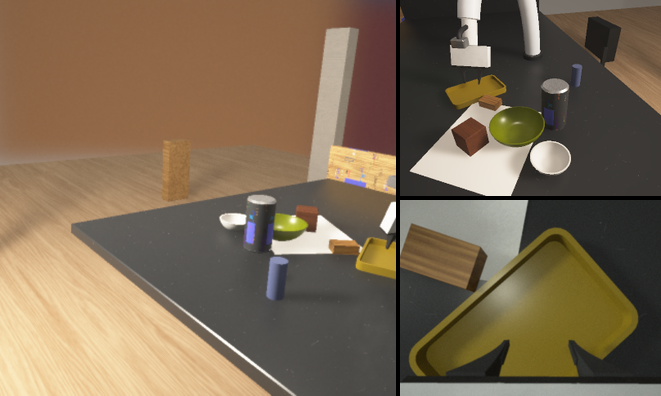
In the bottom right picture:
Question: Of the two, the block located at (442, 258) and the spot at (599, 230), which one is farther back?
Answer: spot at (599, 230)

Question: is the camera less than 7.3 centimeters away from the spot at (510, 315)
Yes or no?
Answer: No.

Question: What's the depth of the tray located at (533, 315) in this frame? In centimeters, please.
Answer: 16.2

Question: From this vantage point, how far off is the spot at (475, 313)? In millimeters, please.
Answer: 164

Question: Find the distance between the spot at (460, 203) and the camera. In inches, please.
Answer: 7.0

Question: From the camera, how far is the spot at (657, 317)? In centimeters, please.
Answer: 16.2

